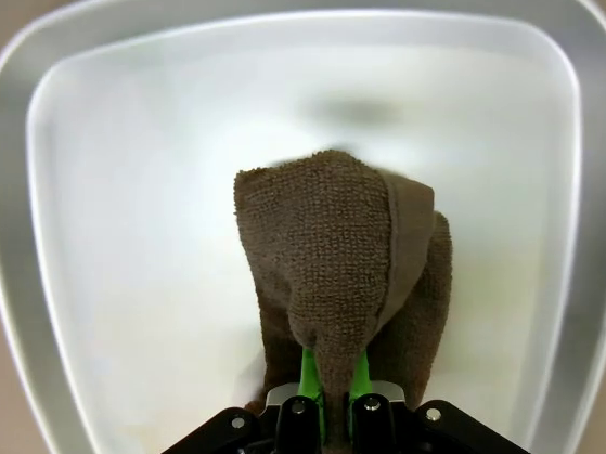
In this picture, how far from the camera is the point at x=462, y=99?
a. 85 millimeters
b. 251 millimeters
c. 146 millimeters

c. 146 millimeters

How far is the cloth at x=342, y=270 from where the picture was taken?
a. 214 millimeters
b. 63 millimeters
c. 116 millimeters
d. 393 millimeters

c. 116 millimeters

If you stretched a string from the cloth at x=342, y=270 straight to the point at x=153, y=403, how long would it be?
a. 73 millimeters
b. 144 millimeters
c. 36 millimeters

b. 144 millimeters

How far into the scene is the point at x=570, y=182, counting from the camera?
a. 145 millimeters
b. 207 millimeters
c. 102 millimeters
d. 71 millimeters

a. 145 millimeters

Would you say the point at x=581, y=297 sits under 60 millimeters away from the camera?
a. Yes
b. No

b. No

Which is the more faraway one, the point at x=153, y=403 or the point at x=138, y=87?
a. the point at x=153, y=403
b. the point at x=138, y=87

a. the point at x=153, y=403

